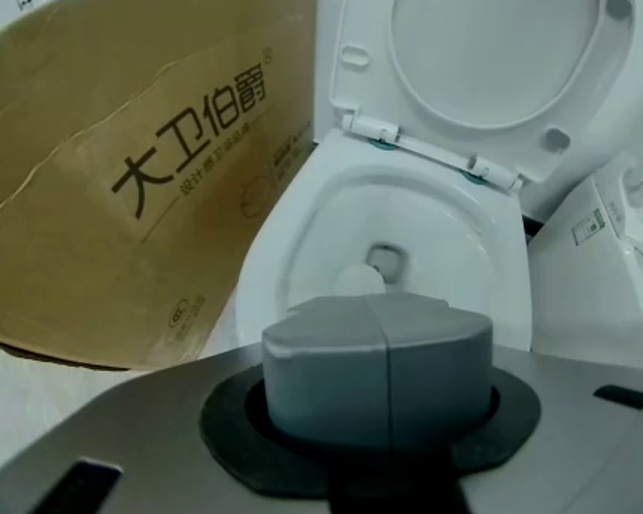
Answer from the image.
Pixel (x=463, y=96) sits 0.206 m from the camera.
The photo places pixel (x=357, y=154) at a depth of 0.322 m.
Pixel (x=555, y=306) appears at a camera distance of 0.432 m.
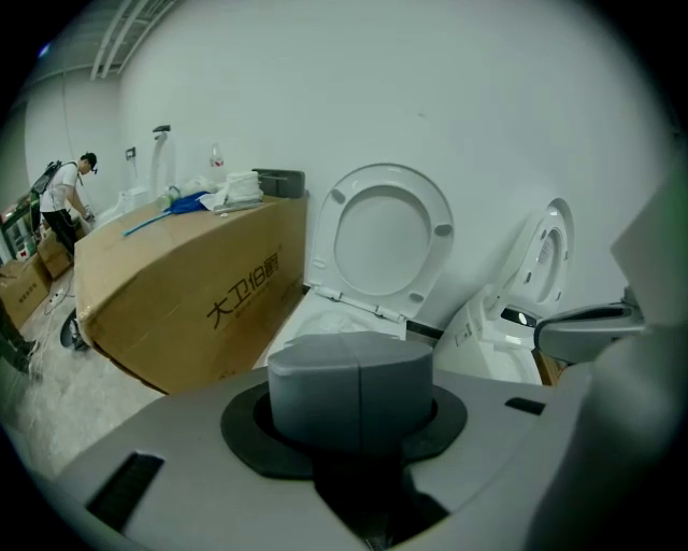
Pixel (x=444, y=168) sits 0.482 m from the camera.
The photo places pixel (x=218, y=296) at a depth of 0.377 m.
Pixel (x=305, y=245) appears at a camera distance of 0.834 m.
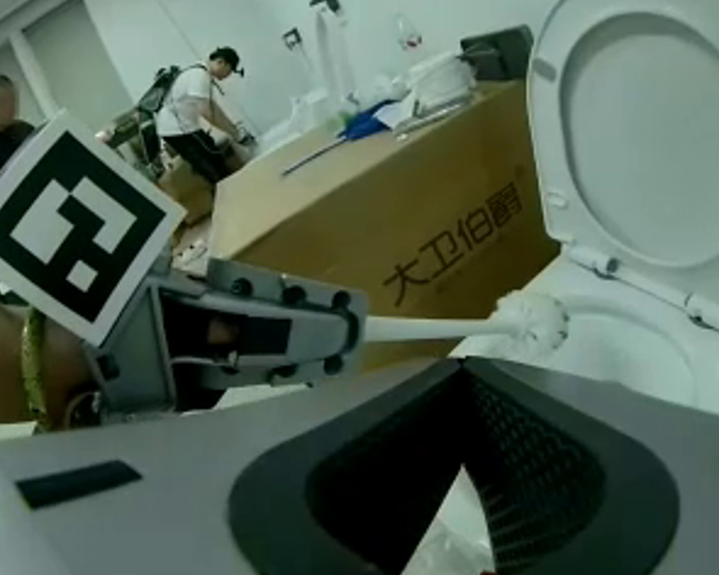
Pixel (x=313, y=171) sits 0.729 m from the camera.
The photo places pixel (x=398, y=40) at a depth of 0.958 m.
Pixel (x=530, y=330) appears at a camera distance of 0.370 m.
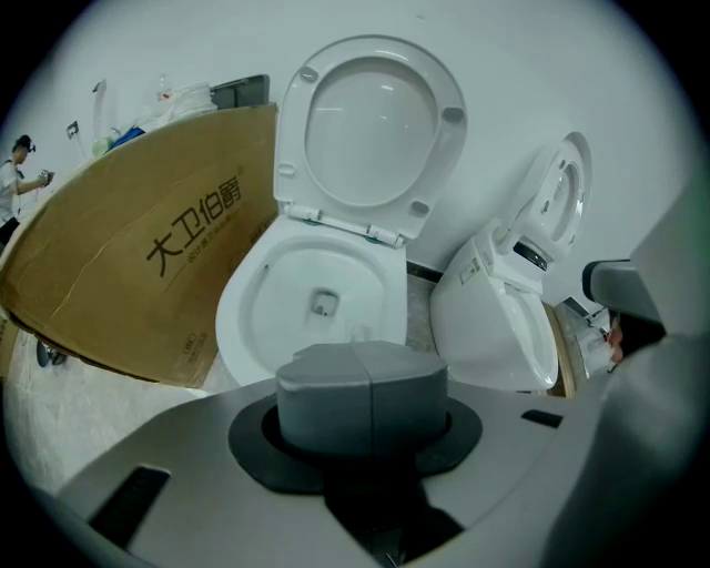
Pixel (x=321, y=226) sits 0.415 m from the camera.
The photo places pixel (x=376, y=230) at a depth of 0.394 m.
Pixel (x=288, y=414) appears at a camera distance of 0.049 m.
